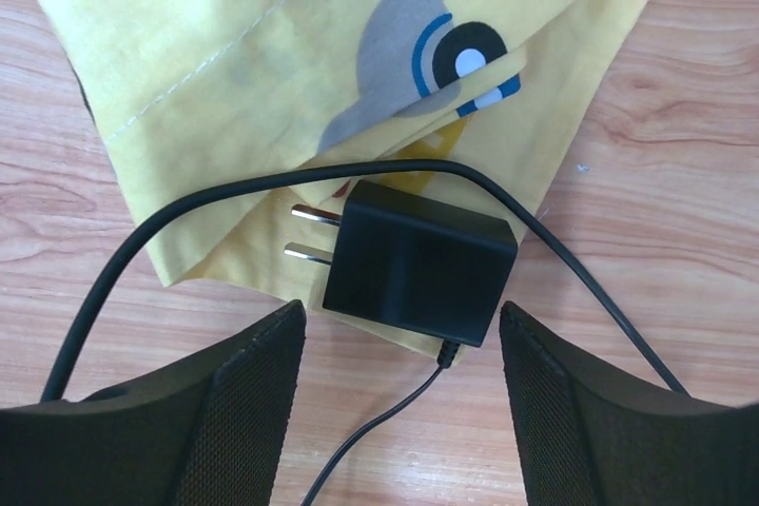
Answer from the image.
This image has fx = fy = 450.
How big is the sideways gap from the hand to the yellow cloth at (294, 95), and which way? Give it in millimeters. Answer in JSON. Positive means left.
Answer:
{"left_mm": 22}
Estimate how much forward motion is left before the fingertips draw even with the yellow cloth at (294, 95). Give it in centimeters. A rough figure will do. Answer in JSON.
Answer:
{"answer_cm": 1}
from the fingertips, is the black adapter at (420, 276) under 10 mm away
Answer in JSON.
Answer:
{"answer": false}
